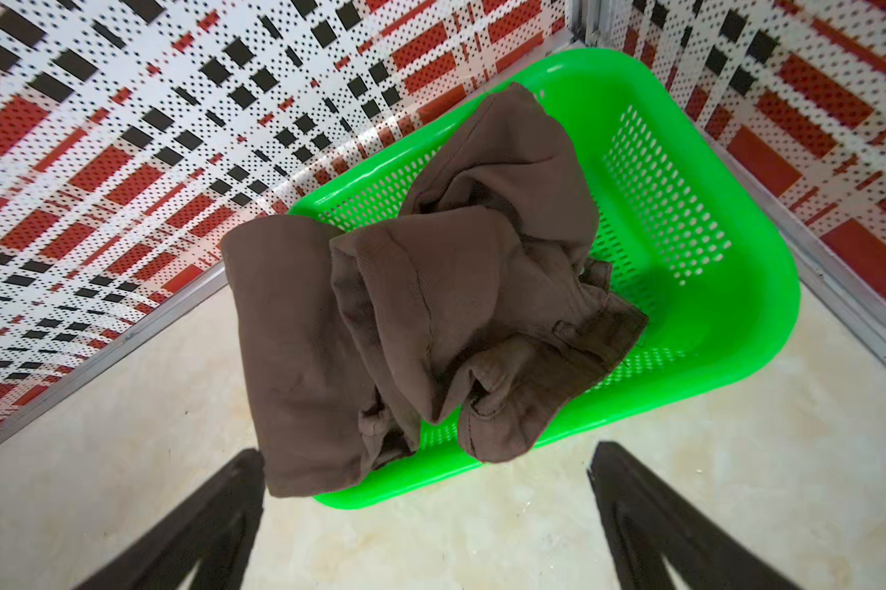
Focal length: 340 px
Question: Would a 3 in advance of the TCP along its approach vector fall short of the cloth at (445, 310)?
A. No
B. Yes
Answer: B

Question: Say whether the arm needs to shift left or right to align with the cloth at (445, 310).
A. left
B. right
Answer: B

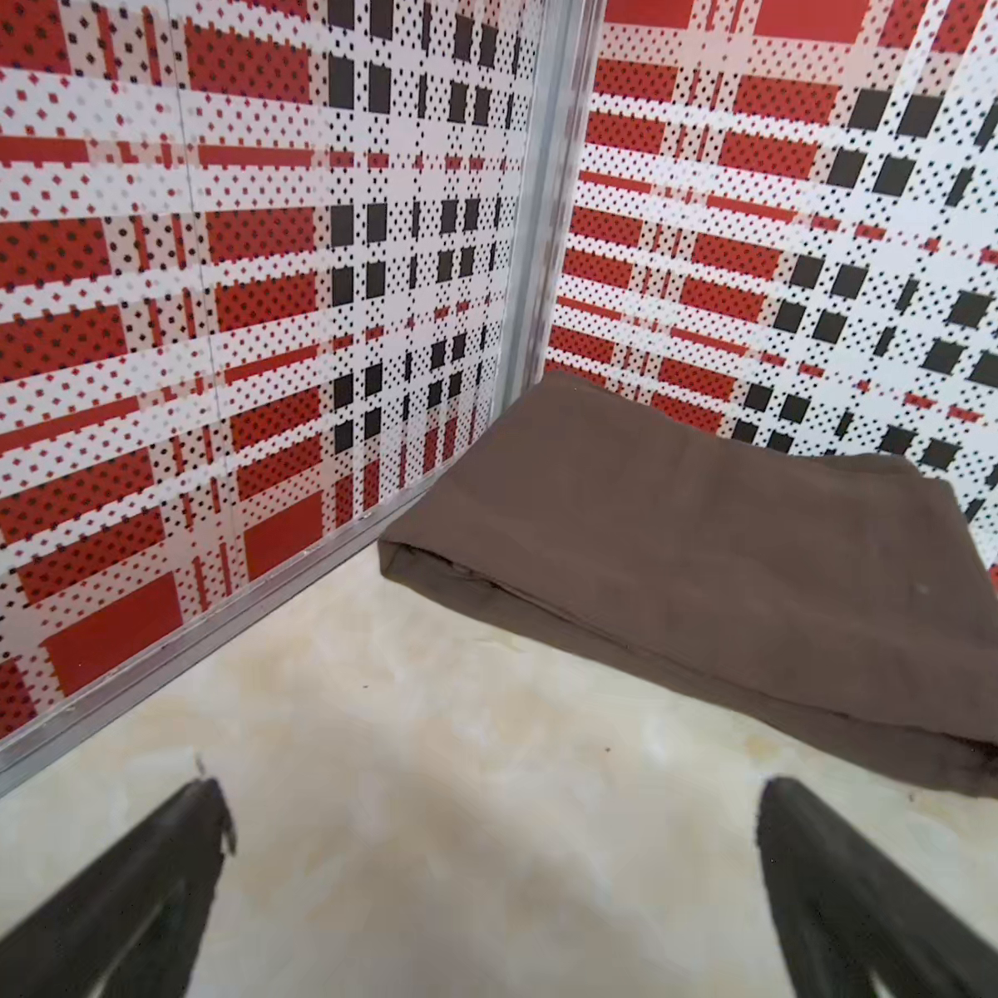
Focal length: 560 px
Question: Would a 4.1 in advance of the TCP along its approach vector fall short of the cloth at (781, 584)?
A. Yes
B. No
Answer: A

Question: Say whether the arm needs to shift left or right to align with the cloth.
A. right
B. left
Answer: A

